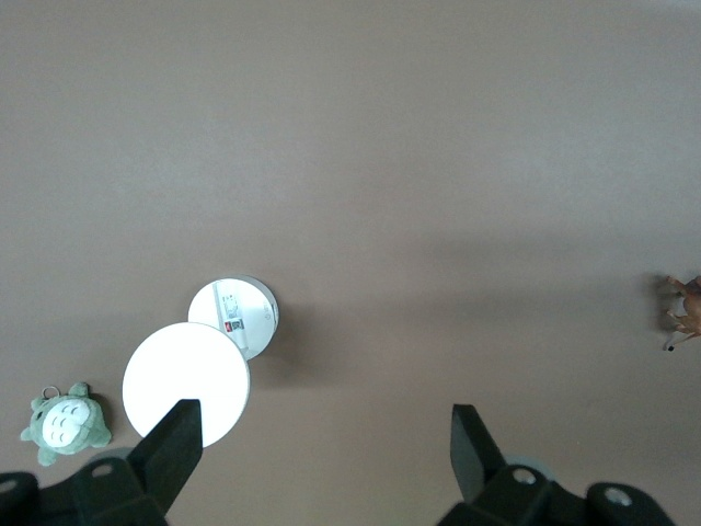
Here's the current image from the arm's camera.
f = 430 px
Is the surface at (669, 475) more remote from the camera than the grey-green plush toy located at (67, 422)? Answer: yes
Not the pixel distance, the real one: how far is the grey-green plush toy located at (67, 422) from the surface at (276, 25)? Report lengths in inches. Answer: 23.6 inches
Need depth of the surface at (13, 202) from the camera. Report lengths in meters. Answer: 0.580 meters
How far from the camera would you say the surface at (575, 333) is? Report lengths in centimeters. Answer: 62.4 centimeters
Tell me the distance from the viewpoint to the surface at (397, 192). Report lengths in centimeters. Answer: 58.9 centimeters
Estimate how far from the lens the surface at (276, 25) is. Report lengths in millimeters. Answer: 555 millimeters
